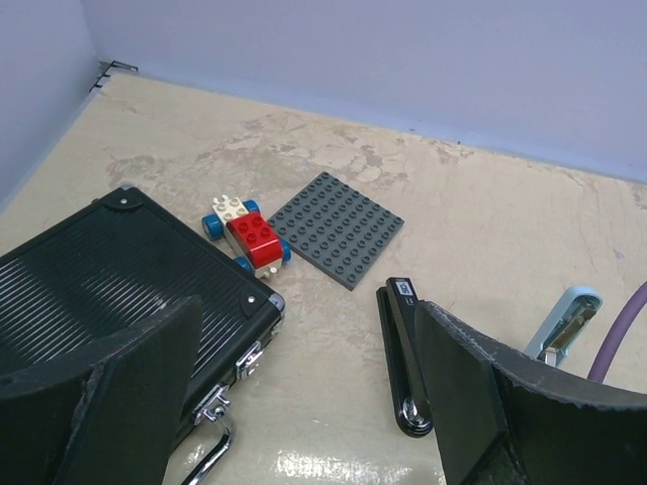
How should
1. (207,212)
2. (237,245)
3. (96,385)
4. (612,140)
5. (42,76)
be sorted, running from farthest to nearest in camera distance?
1. (612,140)
2. (42,76)
3. (207,212)
4. (237,245)
5. (96,385)

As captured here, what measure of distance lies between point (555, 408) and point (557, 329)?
0.361 m

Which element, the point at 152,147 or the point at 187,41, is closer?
the point at 152,147

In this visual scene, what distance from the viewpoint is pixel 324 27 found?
1.800 feet

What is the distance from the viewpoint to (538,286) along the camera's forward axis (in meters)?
0.490

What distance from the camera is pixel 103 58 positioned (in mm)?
609

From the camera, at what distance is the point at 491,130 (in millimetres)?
653

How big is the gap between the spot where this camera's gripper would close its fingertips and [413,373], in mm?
223

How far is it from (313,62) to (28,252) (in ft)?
1.472

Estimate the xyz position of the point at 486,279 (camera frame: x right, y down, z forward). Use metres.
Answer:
(0.192, 0.041, 0.480)

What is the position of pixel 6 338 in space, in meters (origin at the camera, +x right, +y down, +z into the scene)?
(-0.230, 0.066, 0.277)

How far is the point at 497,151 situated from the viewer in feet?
2.155

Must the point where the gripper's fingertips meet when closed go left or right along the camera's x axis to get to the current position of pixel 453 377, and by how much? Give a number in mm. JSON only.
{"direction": "right", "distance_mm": 42}

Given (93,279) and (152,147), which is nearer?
(93,279)

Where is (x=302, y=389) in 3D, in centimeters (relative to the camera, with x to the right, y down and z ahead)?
(-2.5, 13.1, 36.0)

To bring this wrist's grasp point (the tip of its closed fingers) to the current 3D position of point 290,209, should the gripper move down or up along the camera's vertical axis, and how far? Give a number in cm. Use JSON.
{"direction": "up", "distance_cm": 6.8}

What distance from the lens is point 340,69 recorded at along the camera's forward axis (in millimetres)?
594

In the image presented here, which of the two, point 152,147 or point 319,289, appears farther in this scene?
point 152,147

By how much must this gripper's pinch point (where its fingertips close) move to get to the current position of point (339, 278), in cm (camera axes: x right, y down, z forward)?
(1.8, 1.1, 28.3)

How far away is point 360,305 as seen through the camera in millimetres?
424

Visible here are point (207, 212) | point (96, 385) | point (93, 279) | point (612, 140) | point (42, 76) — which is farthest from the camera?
point (612, 140)

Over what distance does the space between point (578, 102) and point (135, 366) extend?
0.713 metres

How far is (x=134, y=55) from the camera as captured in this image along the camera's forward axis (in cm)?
60.2

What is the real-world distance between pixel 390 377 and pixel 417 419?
1.88 inches

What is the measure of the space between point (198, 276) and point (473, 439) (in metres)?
0.285

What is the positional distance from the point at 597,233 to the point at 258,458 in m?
0.555

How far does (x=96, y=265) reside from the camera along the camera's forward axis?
0.324m
